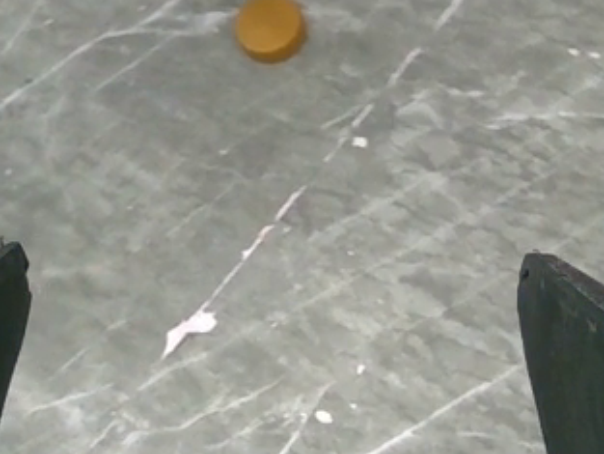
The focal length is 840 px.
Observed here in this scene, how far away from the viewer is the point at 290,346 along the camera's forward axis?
0.429 m

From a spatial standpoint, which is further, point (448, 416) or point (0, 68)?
point (0, 68)

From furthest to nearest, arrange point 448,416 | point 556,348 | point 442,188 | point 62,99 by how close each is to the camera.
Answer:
1. point 62,99
2. point 442,188
3. point 448,416
4. point 556,348

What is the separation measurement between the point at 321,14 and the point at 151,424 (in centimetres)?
24.2

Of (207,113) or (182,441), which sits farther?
(207,113)

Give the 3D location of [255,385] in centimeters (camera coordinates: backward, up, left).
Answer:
(-42.7, -7.9, 2.3)

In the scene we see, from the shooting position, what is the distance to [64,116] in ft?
1.625

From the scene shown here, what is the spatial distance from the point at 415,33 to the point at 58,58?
0.218 metres

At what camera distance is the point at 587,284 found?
0.122 meters

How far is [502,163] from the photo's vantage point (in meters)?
0.429

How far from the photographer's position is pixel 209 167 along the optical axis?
46.6 centimetres

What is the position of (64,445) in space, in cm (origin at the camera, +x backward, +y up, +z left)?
(-44.1, -11.2, 12.3)

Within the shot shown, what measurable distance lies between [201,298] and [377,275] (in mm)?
94

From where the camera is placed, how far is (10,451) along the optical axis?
1.467 feet

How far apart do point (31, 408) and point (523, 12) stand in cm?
33.9

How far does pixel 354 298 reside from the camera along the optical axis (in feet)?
1.404

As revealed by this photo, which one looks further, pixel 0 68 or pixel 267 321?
pixel 0 68

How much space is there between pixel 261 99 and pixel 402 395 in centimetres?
17.8

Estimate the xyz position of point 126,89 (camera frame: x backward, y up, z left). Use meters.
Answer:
(-0.491, 0.081, 0.104)

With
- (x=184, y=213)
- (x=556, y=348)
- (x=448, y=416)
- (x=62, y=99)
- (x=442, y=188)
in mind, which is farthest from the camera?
(x=62, y=99)

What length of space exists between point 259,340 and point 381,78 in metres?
0.156

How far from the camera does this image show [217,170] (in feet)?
1.522

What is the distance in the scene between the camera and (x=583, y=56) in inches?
17.13
